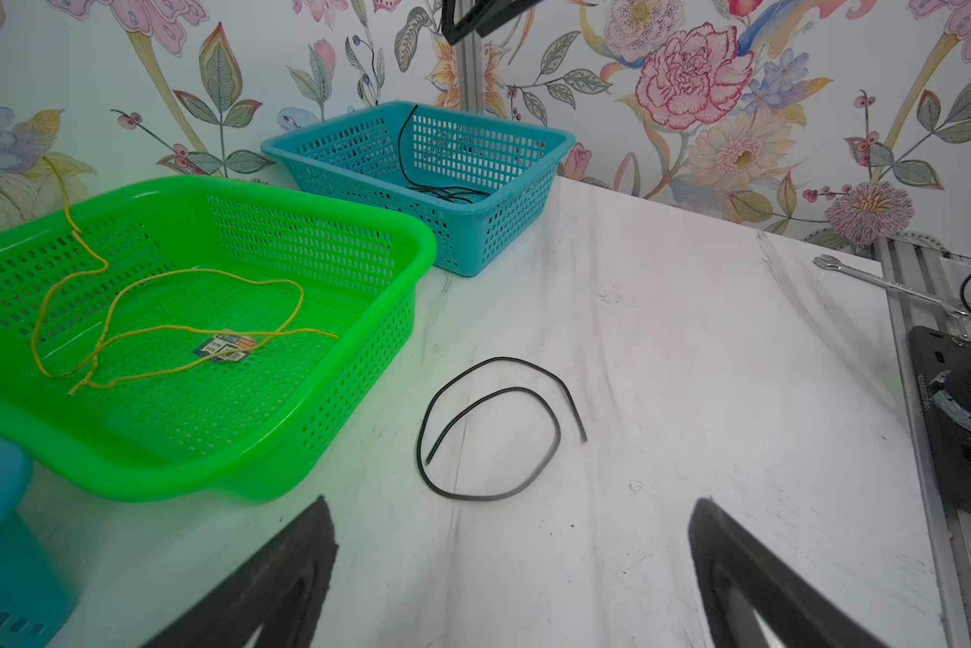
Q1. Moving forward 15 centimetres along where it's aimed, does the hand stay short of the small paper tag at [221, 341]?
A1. Yep.

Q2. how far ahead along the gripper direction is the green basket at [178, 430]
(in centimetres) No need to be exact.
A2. 16

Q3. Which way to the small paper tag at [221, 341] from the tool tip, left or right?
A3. left

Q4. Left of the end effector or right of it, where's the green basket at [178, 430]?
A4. left

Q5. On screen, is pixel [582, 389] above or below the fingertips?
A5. Above.

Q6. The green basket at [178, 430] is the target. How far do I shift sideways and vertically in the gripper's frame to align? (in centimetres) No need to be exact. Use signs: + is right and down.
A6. [-26, 12]

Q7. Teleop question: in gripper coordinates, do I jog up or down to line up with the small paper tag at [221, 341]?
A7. down

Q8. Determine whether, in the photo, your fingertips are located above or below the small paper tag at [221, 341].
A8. Below.

